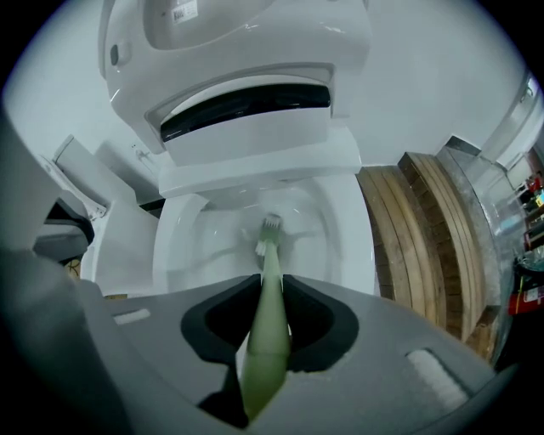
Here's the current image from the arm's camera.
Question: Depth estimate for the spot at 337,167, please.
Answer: About 19.6 centimeters

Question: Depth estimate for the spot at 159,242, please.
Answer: About 20.6 centimeters

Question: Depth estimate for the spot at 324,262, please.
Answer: About 23.8 centimeters

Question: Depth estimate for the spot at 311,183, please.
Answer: About 22.4 centimeters

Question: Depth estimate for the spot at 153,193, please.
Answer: About 63.5 centimeters

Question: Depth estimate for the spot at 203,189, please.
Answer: About 23.0 centimeters

